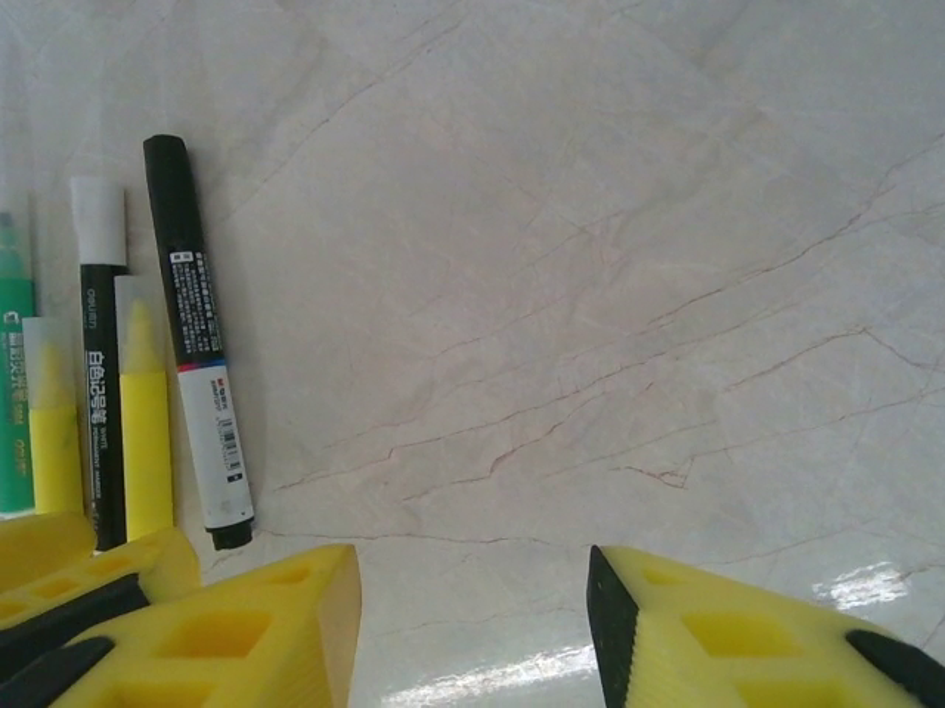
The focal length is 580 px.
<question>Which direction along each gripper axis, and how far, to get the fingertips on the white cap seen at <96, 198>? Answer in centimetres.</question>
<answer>You'd move 13.7 cm to the left, 3.2 cm up and 14.5 cm forward.</answer>
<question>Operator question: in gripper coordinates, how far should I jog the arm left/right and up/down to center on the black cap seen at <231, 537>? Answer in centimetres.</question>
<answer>The in-plane displacement from the gripper axis to the black cap seen at <231, 537> amounts to 8.2 cm to the left and 7.1 cm down.</answer>
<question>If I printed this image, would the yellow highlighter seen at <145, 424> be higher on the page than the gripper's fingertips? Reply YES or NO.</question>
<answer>YES.</answer>
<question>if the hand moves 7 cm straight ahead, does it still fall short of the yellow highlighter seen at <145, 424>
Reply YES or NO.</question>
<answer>YES</answer>
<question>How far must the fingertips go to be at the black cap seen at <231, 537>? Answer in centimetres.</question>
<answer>13.6 cm.</answer>
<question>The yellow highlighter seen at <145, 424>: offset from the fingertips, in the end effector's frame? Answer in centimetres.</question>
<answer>In the end effector's own frame, reaching the yellow highlighter seen at <145, 424> takes a move of 11.8 cm to the left, 4.2 cm down and 10.8 cm forward.</answer>
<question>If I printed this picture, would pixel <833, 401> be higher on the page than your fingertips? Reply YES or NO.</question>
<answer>YES.</answer>
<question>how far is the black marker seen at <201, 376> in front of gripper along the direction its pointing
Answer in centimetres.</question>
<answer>10.5 cm along the approach axis.</answer>
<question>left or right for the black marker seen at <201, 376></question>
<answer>Pretty sure it's left.</answer>
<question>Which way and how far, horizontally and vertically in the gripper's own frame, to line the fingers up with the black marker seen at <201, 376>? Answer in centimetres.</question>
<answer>Aligning the claw with the black marker seen at <201, 376> in the end effector's frame takes 9.2 cm to the left and 2.1 cm down.</answer>
